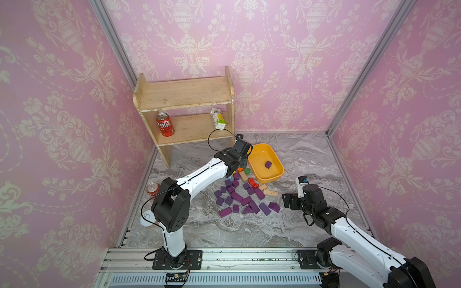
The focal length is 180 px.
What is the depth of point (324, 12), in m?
0.731
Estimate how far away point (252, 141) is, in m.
1.189
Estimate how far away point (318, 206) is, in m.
0.650
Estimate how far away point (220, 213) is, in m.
0.881
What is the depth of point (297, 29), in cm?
77.7
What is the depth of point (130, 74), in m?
0.910
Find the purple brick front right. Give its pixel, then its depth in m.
(266, 210), 0.887 m
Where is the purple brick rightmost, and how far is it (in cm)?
(274, 206), 88.0 cm
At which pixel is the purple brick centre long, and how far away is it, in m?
(236, 197), 0.924 m
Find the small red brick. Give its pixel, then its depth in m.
(251, 181), 0.981 m
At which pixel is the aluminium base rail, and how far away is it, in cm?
(221, 267), 74.1 cm
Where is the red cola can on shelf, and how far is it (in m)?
(164, 122), 0.839 m
